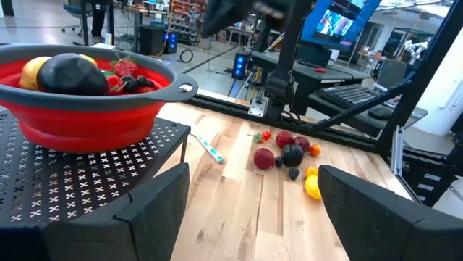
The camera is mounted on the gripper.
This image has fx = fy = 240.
**left/right distance from the fingertips to the strawberry at x=114, y=82**
141 mm left

**Is the fingertip distance to the red bowl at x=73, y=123 shorter than 88 mm?**
no

**Which way should you move, and how far in each direction, so you point directly at the small dark bumpy berry at x=294, y=173?**
101 mm right, 161 mm down

**Could you work out the full three-part move from my fingertips to the dark round fruit at x=69, y=75?**
157 mm left, 32 mm up, 115 mm forward

